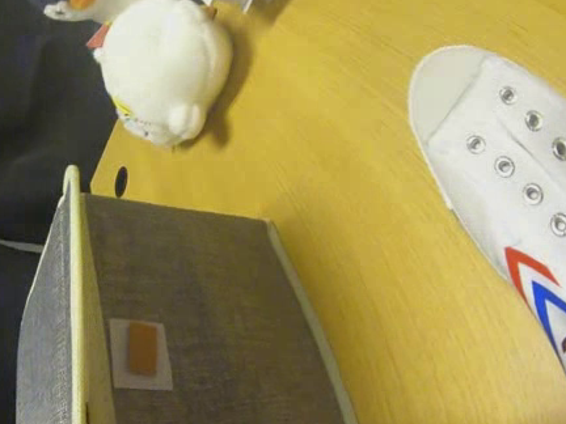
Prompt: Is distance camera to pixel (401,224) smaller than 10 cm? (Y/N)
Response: N

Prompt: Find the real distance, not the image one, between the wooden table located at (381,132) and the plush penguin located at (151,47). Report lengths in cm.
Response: 23.7 cm

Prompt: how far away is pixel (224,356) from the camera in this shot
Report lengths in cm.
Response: 21.6 cm

